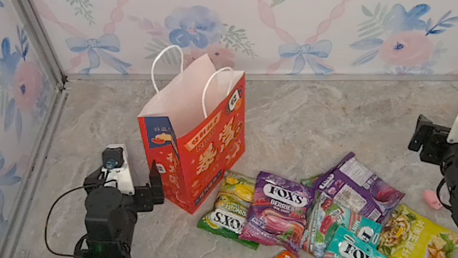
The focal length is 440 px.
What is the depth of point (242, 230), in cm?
90.8
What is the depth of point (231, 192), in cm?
96.6
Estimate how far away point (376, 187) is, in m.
0.980
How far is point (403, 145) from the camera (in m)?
1.092
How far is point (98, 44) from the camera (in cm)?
119.2
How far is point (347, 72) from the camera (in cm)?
127.0
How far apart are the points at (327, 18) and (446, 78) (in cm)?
40.5
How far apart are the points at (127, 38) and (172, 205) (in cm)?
47.4
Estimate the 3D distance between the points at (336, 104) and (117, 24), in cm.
60.7
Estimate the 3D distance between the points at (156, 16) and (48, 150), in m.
0.429
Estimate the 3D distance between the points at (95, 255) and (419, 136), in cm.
59.1
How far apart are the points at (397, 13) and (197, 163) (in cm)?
65.0
